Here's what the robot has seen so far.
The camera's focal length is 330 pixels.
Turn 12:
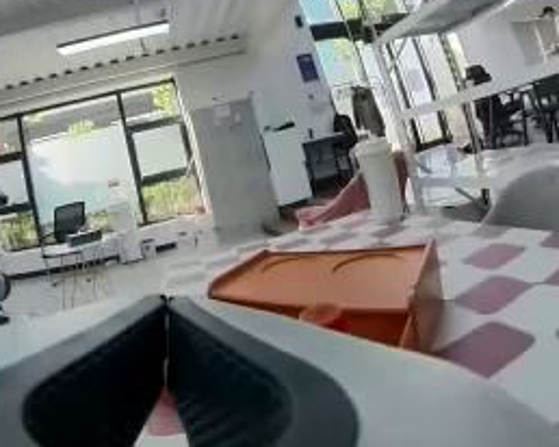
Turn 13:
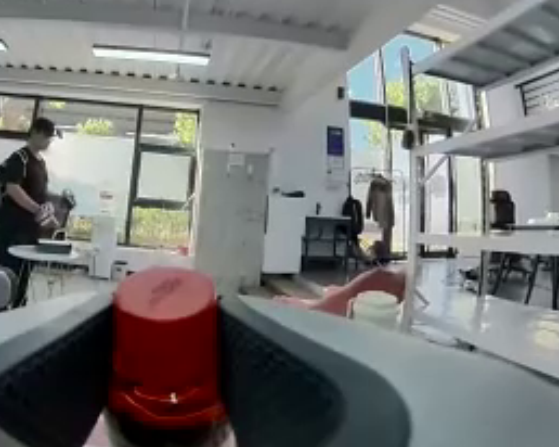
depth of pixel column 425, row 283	451 cm
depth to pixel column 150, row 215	434 cm
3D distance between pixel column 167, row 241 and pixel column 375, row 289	336 cm
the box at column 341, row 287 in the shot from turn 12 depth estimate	37 cm
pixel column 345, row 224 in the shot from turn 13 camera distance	516 cm
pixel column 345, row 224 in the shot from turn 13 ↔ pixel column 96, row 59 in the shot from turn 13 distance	429 cm
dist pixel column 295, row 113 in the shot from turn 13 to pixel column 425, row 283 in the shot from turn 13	297 cm
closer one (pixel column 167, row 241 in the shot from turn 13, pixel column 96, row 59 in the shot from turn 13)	pixel column 96, row 59 in the shot from turn 13
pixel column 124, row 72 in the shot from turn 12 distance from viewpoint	393 cm
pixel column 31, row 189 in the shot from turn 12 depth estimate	380 cm
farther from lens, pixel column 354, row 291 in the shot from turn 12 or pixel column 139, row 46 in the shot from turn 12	pixel column 139, row 46 in the shot from turn 12
